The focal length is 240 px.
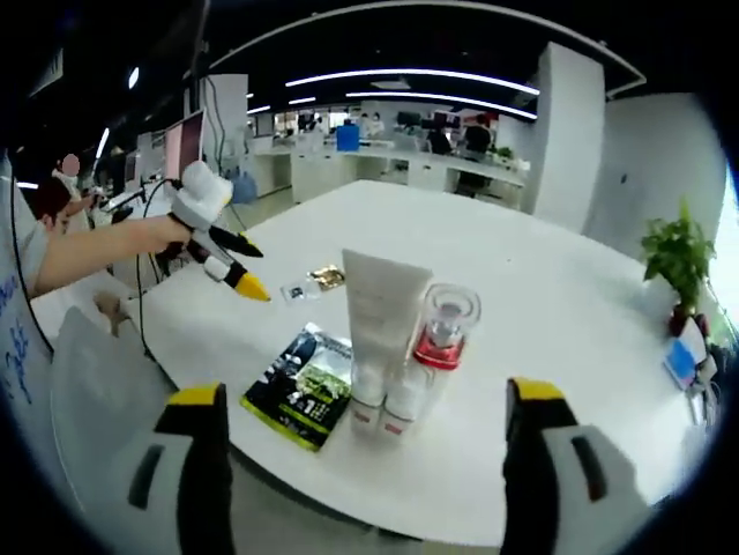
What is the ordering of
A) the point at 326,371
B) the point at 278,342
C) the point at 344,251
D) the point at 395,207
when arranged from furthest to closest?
the point at 395,207, the point at 278,342, the point at 326,371, the point at 344,251

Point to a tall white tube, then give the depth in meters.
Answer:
[382, 328], 0.168 meters

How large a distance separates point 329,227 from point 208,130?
412.2 centimetres

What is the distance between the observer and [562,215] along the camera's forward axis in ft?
6.30

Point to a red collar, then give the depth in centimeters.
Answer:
(445, 338), 15.6 centimeters

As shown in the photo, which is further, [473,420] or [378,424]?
[473,420]

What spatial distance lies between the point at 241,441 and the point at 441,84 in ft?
18.85

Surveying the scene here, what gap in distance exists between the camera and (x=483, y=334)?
0.33 meters

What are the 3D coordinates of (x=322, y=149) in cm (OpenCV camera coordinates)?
(-51.9, -155.3, 266.7)

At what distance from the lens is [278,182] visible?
11.615 ft

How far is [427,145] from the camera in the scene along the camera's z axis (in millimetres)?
3424

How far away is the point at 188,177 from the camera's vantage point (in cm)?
21.3

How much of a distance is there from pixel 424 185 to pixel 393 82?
3.75 meters

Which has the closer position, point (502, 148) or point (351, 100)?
point (502, 148)

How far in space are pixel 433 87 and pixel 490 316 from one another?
17.945 feet

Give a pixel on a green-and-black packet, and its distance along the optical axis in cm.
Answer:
(299, 385), 26.0 cm

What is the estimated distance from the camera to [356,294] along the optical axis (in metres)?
0.17

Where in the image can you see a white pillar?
(566, 140)

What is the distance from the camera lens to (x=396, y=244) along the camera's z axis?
0.57 metres

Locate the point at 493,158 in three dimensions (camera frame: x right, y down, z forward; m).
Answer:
(1.998, -1.817, 3.063)

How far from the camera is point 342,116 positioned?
15.373 ft
